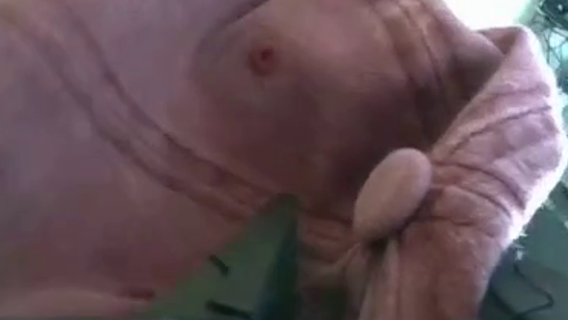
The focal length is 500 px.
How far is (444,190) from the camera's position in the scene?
82mm

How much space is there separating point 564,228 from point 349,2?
216.0cm

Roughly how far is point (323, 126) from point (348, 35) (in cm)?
2.0

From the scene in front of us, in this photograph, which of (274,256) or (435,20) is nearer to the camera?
(274,256)

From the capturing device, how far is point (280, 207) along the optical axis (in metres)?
0.10

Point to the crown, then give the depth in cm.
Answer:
(115, 112), 10.6 cm

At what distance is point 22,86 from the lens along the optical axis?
10.2 cm

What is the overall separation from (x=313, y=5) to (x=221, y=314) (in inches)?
2.83

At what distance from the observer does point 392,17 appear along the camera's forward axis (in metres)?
0.10

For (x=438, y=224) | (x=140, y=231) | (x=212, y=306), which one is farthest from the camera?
(x=140, y=231)

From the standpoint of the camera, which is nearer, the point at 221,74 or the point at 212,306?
the point at 212,306

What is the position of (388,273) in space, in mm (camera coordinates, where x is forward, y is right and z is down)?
(81, 17, 18)

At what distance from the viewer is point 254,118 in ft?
0.35

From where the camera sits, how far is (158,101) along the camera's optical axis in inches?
4.27

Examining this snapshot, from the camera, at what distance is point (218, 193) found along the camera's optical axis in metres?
0.11

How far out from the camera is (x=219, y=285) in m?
0.07

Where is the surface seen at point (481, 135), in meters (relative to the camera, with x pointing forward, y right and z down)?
(0.087, 0.035, -0.004)

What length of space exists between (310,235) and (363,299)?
19 millimetres
